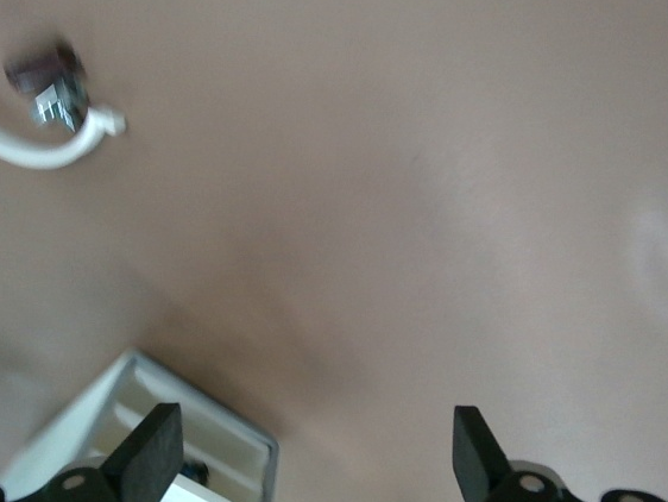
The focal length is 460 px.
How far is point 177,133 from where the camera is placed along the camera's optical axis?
0.489 meters

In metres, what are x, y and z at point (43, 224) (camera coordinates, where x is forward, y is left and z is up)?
(0.554, 0.346, 0.032)

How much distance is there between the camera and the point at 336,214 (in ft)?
1.733

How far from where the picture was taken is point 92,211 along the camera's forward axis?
54.2 centimetres

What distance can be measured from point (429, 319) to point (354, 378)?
0.486 feet

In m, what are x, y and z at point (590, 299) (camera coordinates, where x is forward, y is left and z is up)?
(0.569, -0.323, -0.061)

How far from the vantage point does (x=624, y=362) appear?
62.1 centimetres

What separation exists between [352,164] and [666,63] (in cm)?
31.4

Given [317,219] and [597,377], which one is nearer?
[317,219]

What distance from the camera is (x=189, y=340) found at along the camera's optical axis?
639mm

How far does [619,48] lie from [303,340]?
0.485 meters

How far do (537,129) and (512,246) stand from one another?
0.459 feet

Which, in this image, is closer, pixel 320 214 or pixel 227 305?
pixel 320 214

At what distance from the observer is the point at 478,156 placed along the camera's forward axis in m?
0.483

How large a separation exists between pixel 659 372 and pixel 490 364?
23.9cm

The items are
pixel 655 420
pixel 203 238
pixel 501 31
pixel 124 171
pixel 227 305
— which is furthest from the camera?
pixel 655 420

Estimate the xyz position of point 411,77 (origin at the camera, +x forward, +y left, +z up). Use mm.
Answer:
(447, -76, 168)

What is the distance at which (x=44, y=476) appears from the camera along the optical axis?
1.805ft

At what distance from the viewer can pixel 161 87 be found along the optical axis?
465 mm

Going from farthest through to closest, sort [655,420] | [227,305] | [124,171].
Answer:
[655,420] > [227,305] > [124,171]

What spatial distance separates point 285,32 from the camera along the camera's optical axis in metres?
0.433

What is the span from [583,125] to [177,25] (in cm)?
40.9

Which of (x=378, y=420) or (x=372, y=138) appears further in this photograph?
(x=378, y=420)
